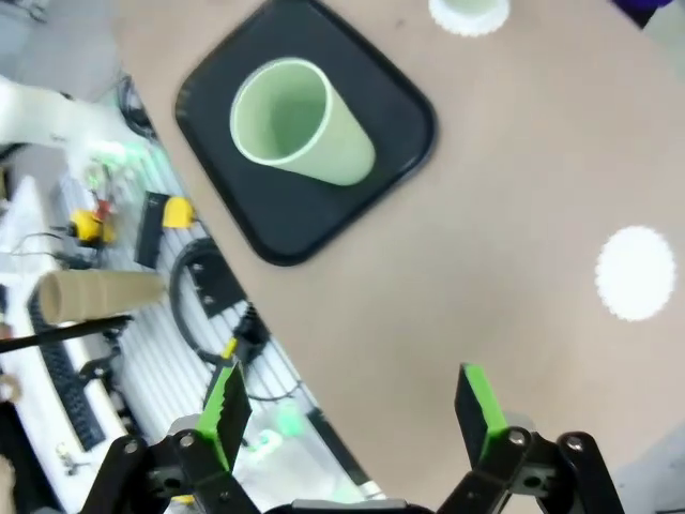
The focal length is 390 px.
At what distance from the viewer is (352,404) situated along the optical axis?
43.2 cm

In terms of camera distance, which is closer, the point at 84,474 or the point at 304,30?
the point at 304,30

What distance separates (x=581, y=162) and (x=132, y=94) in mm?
849

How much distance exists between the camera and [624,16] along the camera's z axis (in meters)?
0.309

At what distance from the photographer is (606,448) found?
1.108 ft

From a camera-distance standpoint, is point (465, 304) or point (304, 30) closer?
point (465, 304)

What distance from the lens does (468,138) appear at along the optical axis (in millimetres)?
385

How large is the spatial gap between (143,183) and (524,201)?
71.3cm

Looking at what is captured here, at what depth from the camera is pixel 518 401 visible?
37.2 cm

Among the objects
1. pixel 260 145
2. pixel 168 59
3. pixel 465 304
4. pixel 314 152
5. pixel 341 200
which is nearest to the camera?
pixel 314 152

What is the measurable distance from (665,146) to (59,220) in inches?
49.08

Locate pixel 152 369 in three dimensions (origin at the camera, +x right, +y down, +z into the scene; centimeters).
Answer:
(-41.0, 21.7, 72.4)

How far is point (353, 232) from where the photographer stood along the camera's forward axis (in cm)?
42.9

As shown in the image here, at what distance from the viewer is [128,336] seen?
0.745 metres

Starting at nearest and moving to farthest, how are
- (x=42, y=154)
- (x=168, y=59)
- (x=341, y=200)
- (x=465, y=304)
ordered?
(x=465, y=304) → (x=341, y=200) → (x=168, y=59) → (x=42, y=154)

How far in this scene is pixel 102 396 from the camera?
0.704 meters

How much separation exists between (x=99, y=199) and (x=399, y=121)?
2.209 ft

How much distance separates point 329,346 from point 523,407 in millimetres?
230

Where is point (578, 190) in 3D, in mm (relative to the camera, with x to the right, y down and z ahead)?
(238, -79, 348)

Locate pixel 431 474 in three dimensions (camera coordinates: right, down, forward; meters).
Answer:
(0.098, 0.244, 0.404)

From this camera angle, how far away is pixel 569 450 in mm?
81

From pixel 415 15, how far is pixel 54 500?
5.056ft

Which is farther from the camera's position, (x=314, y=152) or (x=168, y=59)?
(x=168, y=59)
